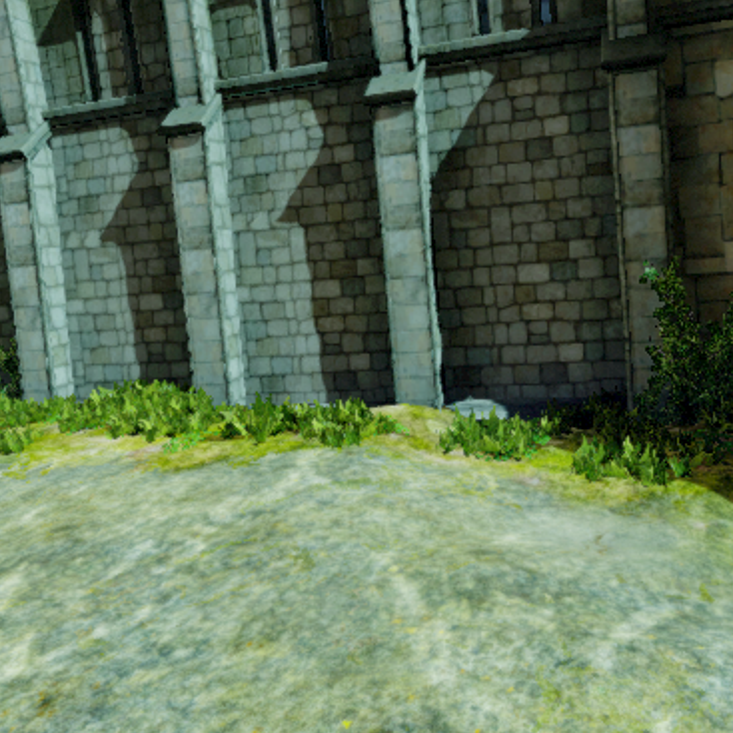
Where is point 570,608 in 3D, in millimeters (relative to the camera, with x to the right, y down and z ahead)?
(1413, 1636, 4338)

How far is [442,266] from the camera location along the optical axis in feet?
33.4

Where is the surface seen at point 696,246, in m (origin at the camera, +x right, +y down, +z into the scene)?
(4.85, -1.76, 8.60)

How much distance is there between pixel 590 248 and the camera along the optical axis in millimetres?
9199

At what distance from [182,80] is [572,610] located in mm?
10479

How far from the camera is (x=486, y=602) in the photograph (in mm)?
4496

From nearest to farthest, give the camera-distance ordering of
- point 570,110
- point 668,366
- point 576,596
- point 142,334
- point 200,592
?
point 576,596 < point 200,592 < point 668,366 < point 570,110 < point 142,334

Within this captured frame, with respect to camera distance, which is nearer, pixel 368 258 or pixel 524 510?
pixel 524 510

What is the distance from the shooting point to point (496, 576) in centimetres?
482

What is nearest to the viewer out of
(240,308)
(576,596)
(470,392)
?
(576,596)

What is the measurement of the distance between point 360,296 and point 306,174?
7.45 ft

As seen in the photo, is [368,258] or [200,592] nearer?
[200,592]

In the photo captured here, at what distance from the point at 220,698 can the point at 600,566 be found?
2.92m

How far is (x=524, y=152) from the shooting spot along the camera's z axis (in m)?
9.40

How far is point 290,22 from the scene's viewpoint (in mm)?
10634

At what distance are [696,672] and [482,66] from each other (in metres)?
8.78

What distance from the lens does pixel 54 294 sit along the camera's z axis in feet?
42.9

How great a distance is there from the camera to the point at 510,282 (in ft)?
32.0

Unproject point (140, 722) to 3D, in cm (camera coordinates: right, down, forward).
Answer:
(-118, 192, 395)

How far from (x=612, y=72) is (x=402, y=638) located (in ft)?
25.4

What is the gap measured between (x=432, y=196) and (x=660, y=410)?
4.81 metres

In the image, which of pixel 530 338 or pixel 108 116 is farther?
pixel 108 116

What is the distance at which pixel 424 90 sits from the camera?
9.90m
